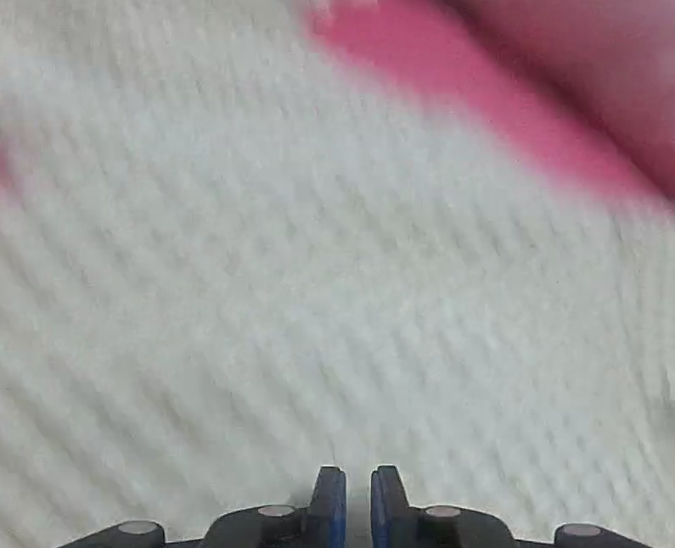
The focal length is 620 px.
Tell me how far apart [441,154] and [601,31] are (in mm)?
176

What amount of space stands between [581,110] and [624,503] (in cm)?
29.0

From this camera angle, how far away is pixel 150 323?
0.649ft

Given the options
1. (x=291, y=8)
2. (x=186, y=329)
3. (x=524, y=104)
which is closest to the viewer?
(x=186, y=329)

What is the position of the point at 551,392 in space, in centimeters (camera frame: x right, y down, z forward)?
(8.8, 4.7, 24.7)

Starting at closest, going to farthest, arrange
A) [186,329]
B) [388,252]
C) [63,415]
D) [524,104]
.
[63,415]
[186,329]
[388,252]
[524,104]

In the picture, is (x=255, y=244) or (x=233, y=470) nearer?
(x=233, y=470)

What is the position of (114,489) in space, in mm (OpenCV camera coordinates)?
(-62, 58, 160)

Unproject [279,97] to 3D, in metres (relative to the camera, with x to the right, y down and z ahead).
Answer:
(-0.028, -0.085, 0.297)

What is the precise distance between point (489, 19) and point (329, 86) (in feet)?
0.583

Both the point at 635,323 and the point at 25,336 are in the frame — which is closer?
the point at 25,336

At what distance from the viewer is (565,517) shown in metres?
0.214

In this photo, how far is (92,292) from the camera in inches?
7.75

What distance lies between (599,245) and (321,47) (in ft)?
0.603

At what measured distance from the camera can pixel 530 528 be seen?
20.5 cm

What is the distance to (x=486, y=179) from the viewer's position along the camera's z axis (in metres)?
0.306

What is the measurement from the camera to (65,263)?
19.9cm

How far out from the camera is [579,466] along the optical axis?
23.1cm

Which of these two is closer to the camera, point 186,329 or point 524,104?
point 186,329

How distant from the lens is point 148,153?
24.3 cm

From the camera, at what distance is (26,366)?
17.2cm

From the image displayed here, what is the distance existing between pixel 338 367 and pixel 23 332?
10.5cm

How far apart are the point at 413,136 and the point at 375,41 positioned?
103 mm
